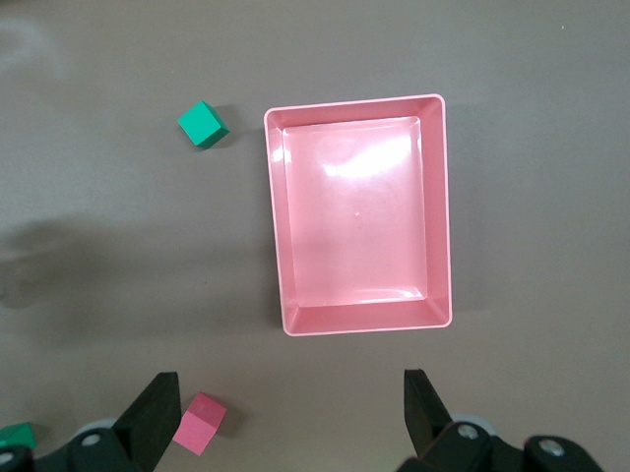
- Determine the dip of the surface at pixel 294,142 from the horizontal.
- 1°
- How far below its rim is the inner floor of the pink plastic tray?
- 90 mm
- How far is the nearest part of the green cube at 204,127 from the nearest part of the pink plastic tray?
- 73 mm
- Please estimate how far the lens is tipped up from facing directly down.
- 9°
